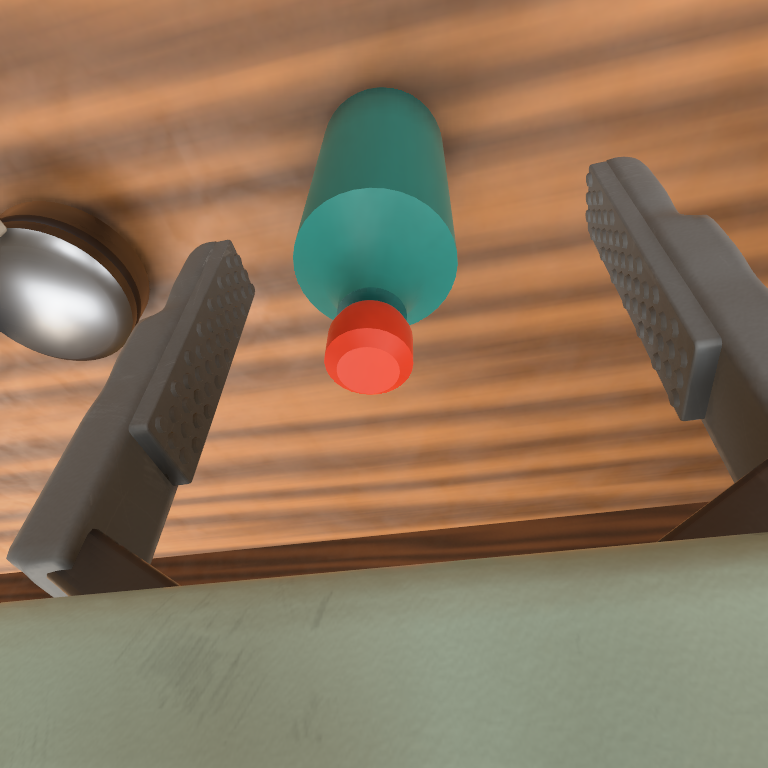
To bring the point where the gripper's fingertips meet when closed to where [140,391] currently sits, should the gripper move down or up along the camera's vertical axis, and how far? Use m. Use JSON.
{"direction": "down", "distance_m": 0.036}

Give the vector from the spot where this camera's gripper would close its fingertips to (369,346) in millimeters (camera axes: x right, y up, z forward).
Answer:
(-10, -23, 48)

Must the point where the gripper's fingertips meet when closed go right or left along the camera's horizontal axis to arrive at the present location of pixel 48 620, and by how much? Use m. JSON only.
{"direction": "left", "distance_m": 0.034}

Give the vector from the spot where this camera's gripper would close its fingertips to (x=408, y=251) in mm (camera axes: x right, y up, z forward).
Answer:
(4, 15, 81)

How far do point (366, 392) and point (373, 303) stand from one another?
30 millimetres

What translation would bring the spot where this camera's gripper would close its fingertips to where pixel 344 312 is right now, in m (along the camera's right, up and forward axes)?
(-0.019, -0.011, 0.058)

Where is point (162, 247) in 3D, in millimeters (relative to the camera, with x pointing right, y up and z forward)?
(-145, 89, 365)

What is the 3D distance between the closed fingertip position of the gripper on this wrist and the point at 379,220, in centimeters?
8.3

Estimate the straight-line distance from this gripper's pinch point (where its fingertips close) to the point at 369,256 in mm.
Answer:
78

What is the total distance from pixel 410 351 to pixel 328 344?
27mm

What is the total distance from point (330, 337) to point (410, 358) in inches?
1.08

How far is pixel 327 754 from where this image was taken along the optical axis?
3.5cm

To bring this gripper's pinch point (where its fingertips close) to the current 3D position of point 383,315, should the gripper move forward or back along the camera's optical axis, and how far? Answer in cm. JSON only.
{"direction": "forward", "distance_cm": 5.4}

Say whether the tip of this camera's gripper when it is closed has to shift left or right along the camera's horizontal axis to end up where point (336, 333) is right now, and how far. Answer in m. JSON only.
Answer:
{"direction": "left", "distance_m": 0.021}

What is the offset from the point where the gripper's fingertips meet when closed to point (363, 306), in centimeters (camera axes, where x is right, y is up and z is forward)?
(-1.2, -0.9, 5.6)

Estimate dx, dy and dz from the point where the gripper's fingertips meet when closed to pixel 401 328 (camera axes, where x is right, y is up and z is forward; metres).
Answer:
(0.001, -0.017, 0.055)

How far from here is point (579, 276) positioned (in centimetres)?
37.2

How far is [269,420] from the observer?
479 millimetres

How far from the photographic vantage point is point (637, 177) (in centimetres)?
10.7

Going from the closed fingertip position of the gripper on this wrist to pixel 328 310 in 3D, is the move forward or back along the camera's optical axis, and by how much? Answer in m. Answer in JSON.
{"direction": "forward", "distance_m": 0.110}
